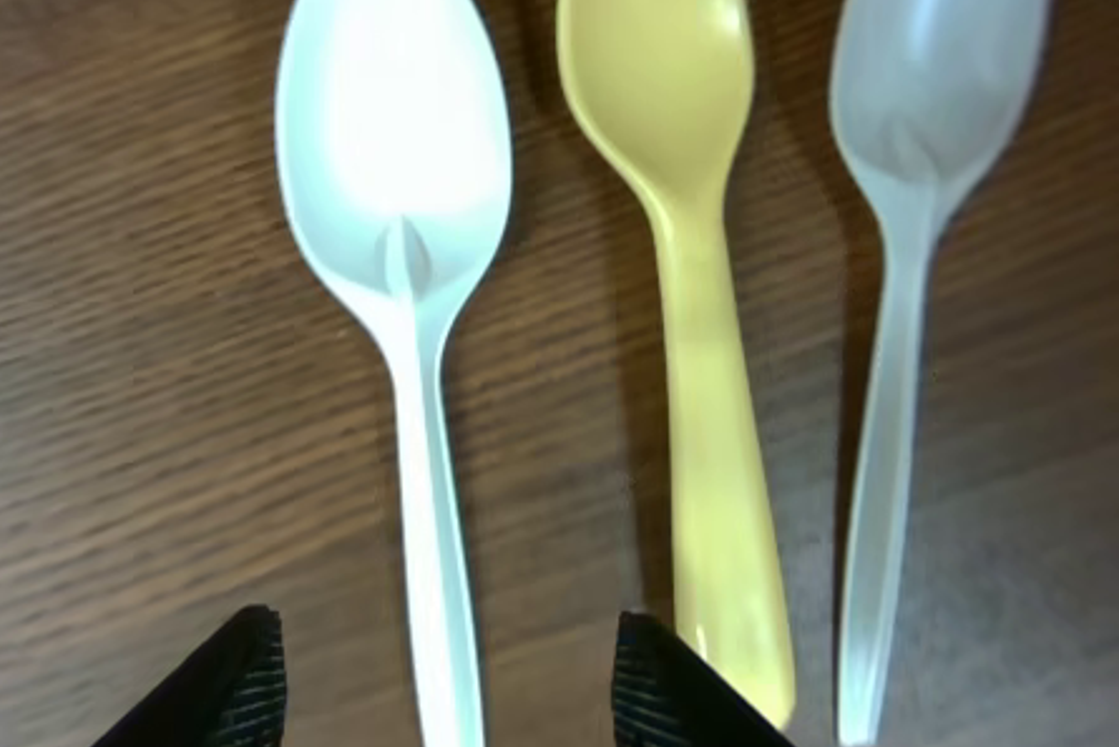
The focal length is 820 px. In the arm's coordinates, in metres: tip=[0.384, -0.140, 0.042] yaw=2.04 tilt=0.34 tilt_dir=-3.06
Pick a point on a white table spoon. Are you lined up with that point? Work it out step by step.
White table spoon: at (401, 199)
Going straight down, the gripper lands at: (408, 509)
Offset right in the image ≈ -0.003 m
Offset up in the image ≈ 0.054 m
Image right, in the arm's axes = (cos(yaw), sin(yaw)) = (cos(2.04), sin(2.04)) = (-0.452, 0.892)
Image up, in the arm's axes = (-sin(yaw), cos(yaw)) = (-0.892, -0.452)
Move = offset right × image right + offset up × image up = -0.003 × (-0.452, 0.892) + 0.054 × (-0.892, -0.452) = (-0.047, -0.027) m
Target = tip + move = (0.384, -0.140) + (-0.047, -0.027) = (0.337, -0.167) m
Distance to move = √((-0.047)² + (-0.027)²) = 0.054 m
Lined up (within 0.02 m)? 0.054 ≥ 0.02, so no
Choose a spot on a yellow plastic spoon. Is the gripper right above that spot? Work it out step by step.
Yellow plastic spoon: at (687, 252)
Going straight down, the gripper lands at: (408, 509)
Offset right in the image ≈ 0.046 m
Offset up in the image ≈ 0.046 m
Image right, in the arm's axes = (cos(yaw), sin(yaw)) = (cos(2.04), sin(2.04)) = (-0.452, 0.892)
Image up, in the arm's axes = (-sin(yaw), cos(yaw)) = (-0.892, -0.452)
Move = offset right × image right + offset up × image up = 0.046 × (-0.452, 0.892) + 0.046 × (-0.892, -0.452) = (-0.062, 0.020) m
Target = tip + move = (0.384, -0.140) + (-0.062, 0.020) = (0.322, -0.120) m
Distance to move = √((-0.062)² + 0.020²) = 0.065 m
Lined up (within 0.02 m)? 0.065 ≥ 0.02, so no
